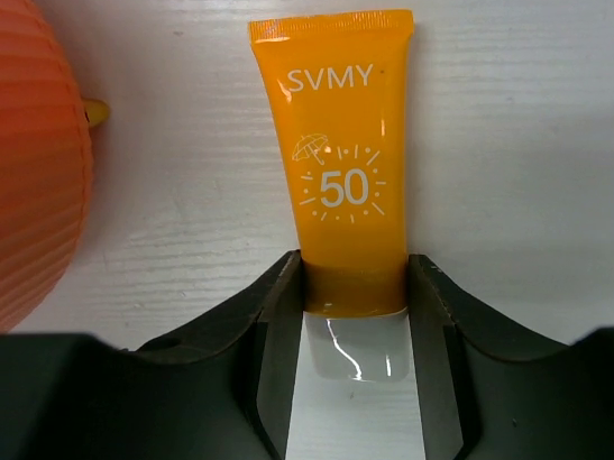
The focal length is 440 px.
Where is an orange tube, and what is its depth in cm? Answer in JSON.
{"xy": [337, 158], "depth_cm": 12.5}
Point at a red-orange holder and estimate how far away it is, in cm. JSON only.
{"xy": [34, 147], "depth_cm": 10.5}
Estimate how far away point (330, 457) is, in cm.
17.8
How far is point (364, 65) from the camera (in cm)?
12.0
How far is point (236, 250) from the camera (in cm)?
15.6
